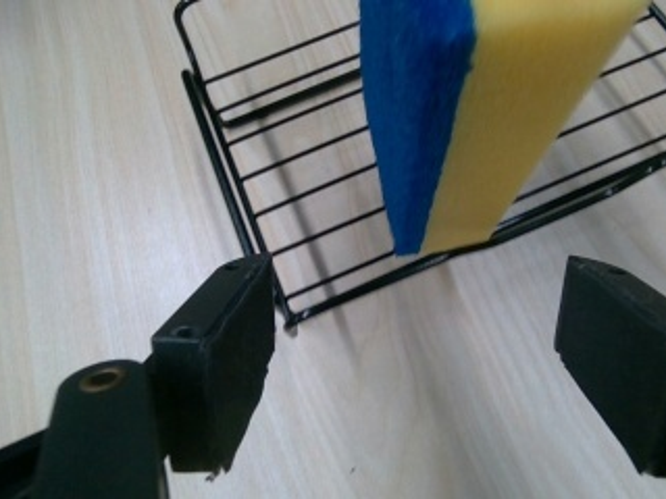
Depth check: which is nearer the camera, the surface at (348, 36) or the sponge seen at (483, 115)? the sponge seen at (483, 115)
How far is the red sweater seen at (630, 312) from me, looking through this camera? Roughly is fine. red sweater not found
